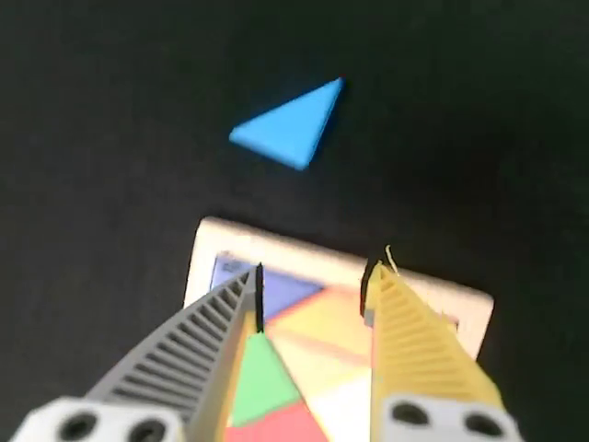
In three-dimensional space, how far apart are the surface at <317, 416> and the square wooden tray seen at <277, 241>?
8.3 centimeters
Tell me the distance from the viewpoint to the square wooden tray seen at <277, 241>.
19.1 centimeters
Tell me which of the surface at <269, 360> and the surface at <471, 240> sits nearer to the lens.
the surface at <471, 240>
